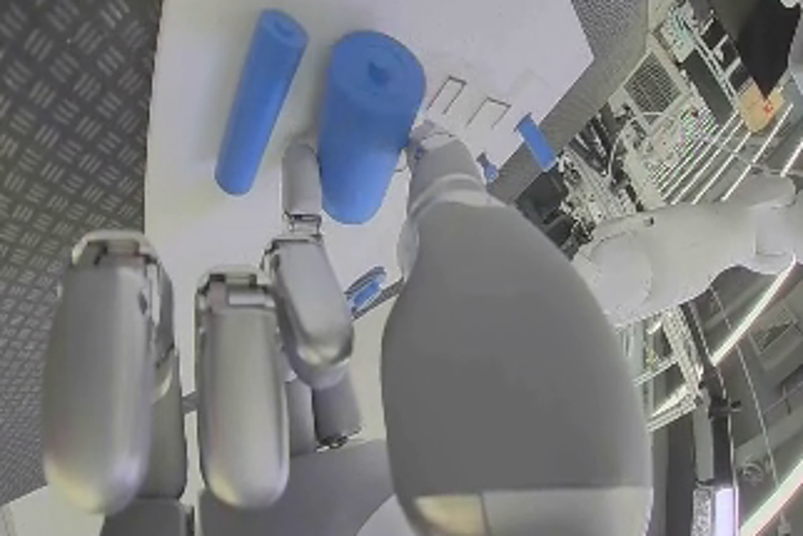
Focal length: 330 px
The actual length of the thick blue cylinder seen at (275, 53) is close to 4.8 cm.
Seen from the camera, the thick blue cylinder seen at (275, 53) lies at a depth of 7.8 cm.
